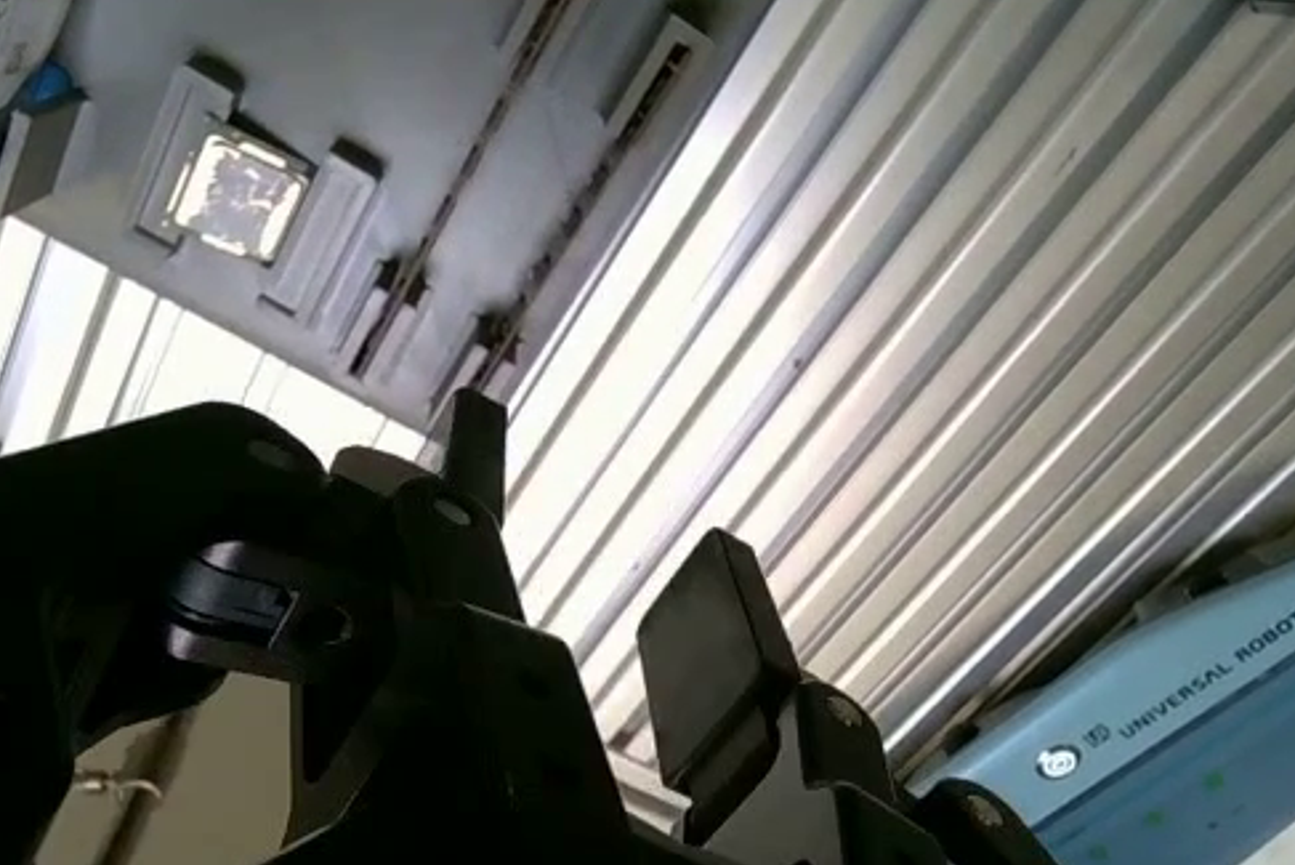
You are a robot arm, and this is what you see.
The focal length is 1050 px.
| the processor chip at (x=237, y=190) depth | 0.321 m |
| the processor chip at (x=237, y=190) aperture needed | 0.034 m |
